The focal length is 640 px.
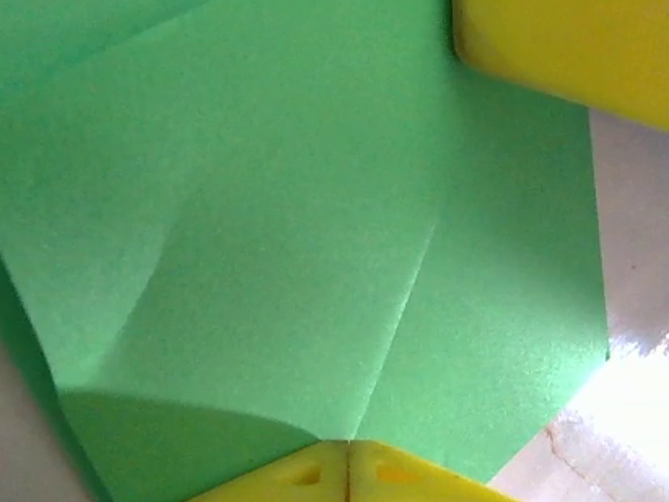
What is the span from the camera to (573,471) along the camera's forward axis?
0.142 metres

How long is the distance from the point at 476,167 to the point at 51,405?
0.218 ft

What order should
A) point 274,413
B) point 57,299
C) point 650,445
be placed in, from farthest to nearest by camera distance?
1. point 650,445
2. point 274,413
3. point 57,299

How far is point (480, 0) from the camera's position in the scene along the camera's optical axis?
8.1cm

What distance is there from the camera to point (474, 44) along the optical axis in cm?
8.4

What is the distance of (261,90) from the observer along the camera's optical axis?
0.072 metres

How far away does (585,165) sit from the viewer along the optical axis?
11.6cm

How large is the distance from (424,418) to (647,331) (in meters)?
0.074

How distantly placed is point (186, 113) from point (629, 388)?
127 millimetres

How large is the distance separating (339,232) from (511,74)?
30 mm

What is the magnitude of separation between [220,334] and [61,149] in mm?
28

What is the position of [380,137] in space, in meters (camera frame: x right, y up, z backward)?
(0.006, 0.015, -0.085)

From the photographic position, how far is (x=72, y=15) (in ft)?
0.191

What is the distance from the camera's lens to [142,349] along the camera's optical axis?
0.231ft

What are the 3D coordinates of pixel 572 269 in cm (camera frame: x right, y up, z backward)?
(4.5, -0.4, -12.1)

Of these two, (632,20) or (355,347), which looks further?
(355,347)

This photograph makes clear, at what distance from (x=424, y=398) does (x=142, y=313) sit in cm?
5.1

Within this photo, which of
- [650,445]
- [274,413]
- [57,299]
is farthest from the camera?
[650,445]

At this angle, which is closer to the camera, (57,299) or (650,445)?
(57,299)

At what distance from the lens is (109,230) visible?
2.56 inches

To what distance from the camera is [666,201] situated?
140 millimetres

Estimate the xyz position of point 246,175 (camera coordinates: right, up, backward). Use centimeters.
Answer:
(-1.0, 0.9, -7.4)

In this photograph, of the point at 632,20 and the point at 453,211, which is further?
the point at 453,211
